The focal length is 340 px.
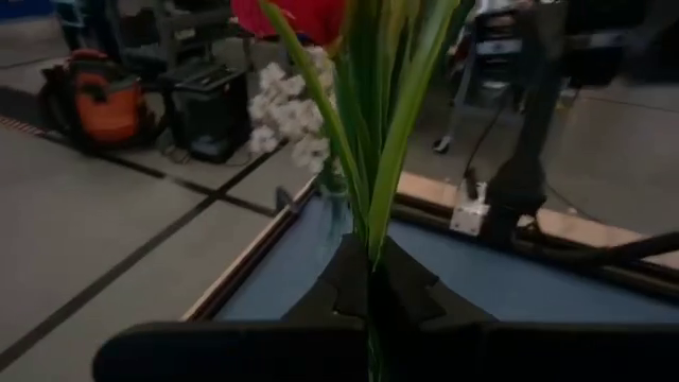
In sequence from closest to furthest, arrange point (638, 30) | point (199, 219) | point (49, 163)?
point (638, 30) → point (199, 219) → point (49, 163)

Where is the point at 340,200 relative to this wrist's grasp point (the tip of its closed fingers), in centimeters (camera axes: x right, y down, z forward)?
(-1.3, -1.1, 40.2)

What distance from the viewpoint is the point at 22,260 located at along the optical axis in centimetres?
166.1

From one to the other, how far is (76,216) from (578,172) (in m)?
3.43

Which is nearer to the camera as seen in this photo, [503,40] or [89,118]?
[503,40]

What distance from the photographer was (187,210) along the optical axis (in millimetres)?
2041

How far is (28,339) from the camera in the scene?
1.34 m

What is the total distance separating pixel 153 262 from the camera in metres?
1.70

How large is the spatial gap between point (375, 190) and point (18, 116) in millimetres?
3966

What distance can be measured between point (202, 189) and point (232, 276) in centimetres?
185.0

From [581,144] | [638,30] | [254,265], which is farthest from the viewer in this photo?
[581,144]

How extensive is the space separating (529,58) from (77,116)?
3016 mm

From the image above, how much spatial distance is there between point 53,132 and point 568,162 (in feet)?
13.63

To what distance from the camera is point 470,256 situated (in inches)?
24.15

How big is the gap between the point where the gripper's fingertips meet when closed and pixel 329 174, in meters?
0.36

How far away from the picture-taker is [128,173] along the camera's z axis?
234.2 cm

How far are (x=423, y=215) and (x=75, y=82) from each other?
106.86 inches

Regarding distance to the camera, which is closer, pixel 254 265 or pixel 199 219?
pixel 254 265

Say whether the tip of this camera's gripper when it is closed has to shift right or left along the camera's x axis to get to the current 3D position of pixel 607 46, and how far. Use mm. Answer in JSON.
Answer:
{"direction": "right", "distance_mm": 180}

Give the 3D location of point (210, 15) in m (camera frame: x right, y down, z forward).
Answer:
(-1.309, -1.788, 3.402)

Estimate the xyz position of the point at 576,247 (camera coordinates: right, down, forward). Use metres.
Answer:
(0.425, 0.096, 0.615)

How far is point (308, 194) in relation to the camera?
0.73m

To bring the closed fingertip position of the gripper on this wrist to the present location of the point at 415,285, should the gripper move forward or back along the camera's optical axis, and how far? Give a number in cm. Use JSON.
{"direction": "back", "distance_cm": 3.8}

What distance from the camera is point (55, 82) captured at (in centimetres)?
234.6

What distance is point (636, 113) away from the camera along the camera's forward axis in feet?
11.93

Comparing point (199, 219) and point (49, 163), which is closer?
point (199, 219)

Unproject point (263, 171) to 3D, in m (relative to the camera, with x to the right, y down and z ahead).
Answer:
(-0.556, -0.164, 2.450)
